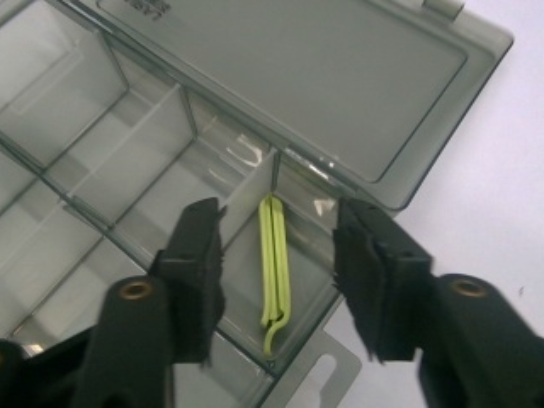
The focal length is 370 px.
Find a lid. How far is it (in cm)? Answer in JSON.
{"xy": [357, 73], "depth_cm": 19.2}
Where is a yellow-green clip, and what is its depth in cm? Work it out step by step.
Pixel: (274, 266)
Endpoints: (273, 197), (275, 332)
Size in pixels = √((275 − 273)² + (332 − 197)²) = 135 px
Real size ≈ 5.6 cm
Depth = focal length × real size / size in pixels = 370 × 5.6 / 135 = 15.3 cm
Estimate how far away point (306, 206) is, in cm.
16.7
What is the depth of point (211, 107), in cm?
14.8
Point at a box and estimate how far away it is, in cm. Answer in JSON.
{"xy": [305, 72], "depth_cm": 19.2}
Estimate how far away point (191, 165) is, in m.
0.182
